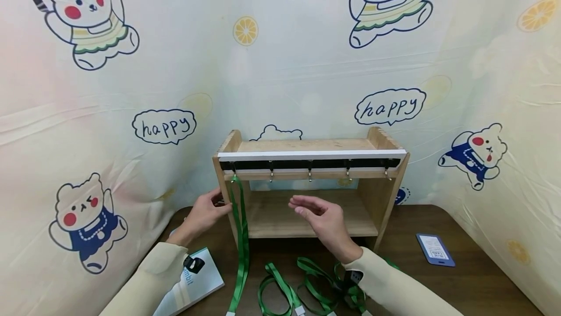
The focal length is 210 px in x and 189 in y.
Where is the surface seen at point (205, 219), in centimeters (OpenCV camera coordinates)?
(-17.2, 14.3, 42.8)

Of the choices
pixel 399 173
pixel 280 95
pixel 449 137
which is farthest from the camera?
pixel 449 137

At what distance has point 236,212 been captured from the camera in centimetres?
48.0

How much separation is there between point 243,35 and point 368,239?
713 mm

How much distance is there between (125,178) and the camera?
585mm

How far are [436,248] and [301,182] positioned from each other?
18.39 inches

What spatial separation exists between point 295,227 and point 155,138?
1.557 feet

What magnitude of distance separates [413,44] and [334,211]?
44.4 centimetres

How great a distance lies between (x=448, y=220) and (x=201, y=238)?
34.30 inches

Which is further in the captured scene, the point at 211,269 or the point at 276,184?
the point at 276,184

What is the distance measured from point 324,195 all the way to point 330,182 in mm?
52

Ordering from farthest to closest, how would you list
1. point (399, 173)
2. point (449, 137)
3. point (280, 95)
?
point (449, 137), point (280, 95), point (399, 173)

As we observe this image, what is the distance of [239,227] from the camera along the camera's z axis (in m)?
0.497

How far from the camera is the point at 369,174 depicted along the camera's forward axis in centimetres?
44.4

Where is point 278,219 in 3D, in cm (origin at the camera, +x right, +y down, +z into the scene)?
(-2.7, 19.8, 59.8)

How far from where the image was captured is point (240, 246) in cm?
52.9

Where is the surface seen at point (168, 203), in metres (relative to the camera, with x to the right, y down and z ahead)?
(-0.437, 0.186, 0.752)

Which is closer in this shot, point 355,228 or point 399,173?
point 399,173

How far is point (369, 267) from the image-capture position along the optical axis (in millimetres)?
346

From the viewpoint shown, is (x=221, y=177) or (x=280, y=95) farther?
(x=280, y=95)

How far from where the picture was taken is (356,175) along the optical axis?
441 mm

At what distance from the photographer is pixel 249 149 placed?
21.44 inches

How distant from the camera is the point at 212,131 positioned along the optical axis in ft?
2.066
